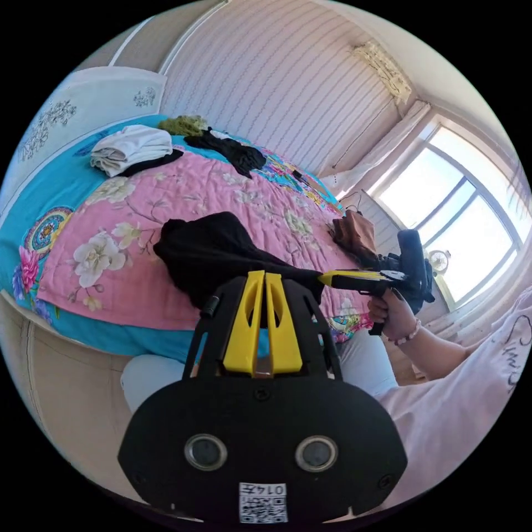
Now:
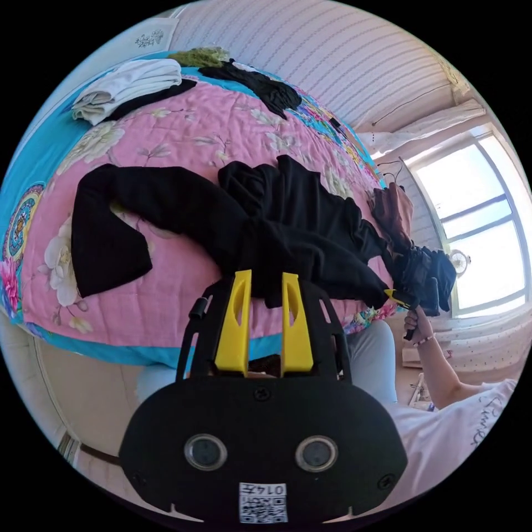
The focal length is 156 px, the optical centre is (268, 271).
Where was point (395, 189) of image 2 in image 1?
[350, 214]
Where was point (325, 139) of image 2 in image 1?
[285, 189]
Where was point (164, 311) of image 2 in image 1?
[159, 297]
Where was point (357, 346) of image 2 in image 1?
[344, 354]
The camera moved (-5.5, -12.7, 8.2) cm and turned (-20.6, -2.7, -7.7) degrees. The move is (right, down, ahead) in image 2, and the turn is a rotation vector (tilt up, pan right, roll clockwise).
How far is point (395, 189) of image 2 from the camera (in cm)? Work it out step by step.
Same point in image 1: (350, 214)
Lens distortion: too large to triangulate
Depth by eye ≈ 59.7 cm
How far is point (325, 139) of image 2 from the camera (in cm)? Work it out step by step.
Same point in image 1: (285, 189)
Lens distortion: too large to triangulate
Depth by eye ≈ 63.5 cm
